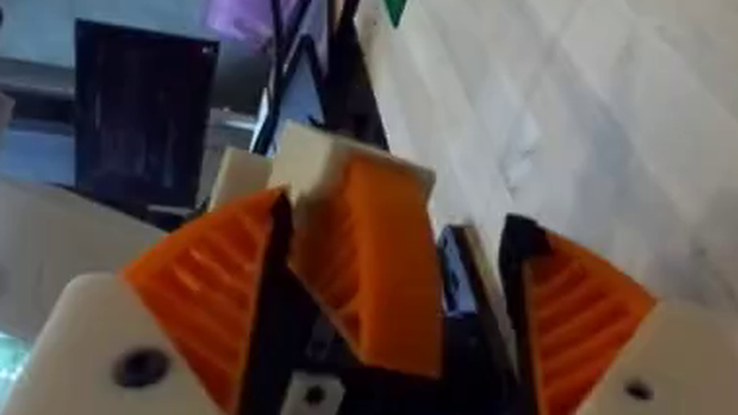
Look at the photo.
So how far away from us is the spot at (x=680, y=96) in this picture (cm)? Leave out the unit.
29.5
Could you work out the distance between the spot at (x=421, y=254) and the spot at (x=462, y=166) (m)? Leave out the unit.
0.327
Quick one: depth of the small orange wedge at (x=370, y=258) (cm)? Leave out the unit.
17.7
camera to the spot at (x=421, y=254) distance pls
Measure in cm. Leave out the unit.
18.3
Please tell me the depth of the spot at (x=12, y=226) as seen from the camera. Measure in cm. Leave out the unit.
26.9
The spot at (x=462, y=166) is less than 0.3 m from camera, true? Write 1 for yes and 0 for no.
0
